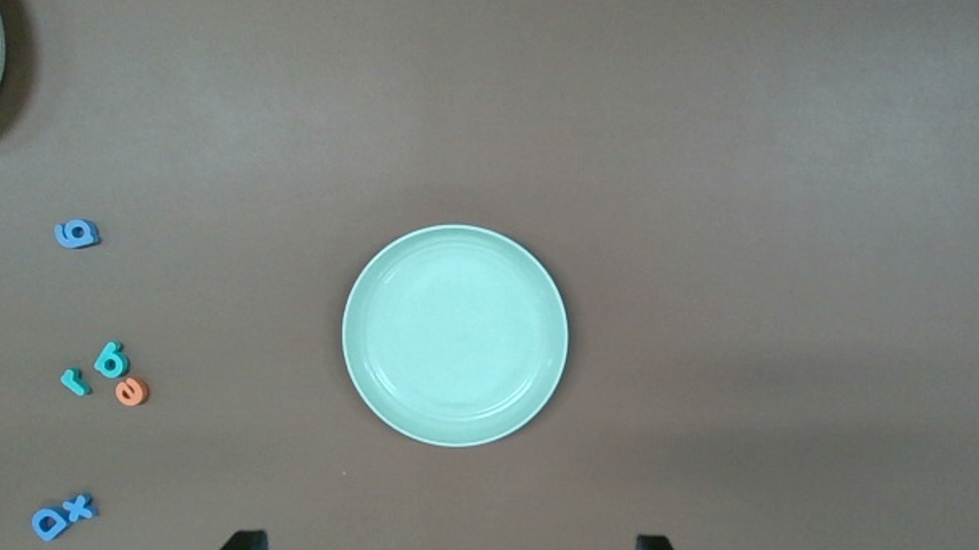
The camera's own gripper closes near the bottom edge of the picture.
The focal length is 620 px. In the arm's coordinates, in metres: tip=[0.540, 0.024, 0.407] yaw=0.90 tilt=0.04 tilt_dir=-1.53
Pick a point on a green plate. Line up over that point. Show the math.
Green plate: at (454, 328)
Where the gripper would land: (497, 324)
Offset right in the image ≈ -0.040 m
Offset up in the image ≈ -0.003 m
Image right, in the arm's axes = (cos(yaw), sin(yaw)) = (cos(0.90), sin(0.90)) = (0.622, 0.783)
Image up, in the arm's axes = (-sin(yaw), cos(yaw)) = (-0.783, 0.622)
Move = offset right × image right + offset up × image up = -0.040 × (0.622, 0.783) + (-0.003) × (-0.783, 0.622) = (-0.023, -0.033) m
Goal = tip + move = (0.540, 0.024) + (-0.023, -0.033) = (0.517, -0.009) m
Length of the move = √((-0.023)² + (-0.033)²) = 0.040 m
Lined up already (within 0.02 m)? 0.040 ≥ 0.02, so no
